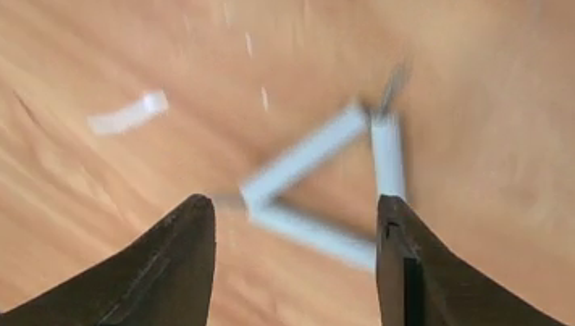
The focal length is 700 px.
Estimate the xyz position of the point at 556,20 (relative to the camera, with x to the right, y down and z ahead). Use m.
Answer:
(0.097, -0.051, 0.242)

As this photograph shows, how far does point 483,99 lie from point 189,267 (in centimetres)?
16.9

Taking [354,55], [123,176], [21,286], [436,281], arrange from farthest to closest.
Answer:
1. [21,286]
2. [123,176]
3. [354,55]
4. [436,281]

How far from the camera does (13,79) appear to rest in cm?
28.1

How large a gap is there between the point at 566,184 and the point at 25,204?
217 mm

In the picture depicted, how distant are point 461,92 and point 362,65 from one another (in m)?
0.04

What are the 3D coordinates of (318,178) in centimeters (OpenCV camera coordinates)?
(1.3, 0.6, 27.2)

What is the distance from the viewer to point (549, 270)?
0.27m

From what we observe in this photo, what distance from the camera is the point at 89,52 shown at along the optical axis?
0.895ft

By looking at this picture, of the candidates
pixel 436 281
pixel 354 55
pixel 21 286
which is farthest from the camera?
pixel 21 286

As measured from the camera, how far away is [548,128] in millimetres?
253

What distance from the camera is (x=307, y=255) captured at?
28.1cm

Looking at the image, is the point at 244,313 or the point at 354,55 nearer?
the point at 354,55

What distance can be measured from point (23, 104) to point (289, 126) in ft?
0.35

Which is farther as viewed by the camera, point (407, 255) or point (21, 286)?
point (21, 286)

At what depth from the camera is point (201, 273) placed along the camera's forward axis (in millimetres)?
127

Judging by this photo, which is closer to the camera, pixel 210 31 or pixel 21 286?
pixel 210 31

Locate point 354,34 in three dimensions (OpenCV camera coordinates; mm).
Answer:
(25, -48, 255)

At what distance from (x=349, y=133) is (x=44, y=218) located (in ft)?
0.44

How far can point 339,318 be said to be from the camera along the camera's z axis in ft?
0.94

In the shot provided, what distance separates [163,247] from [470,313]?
0.05 meters

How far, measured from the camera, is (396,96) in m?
0.26

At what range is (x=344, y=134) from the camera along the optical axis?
25.8 cm
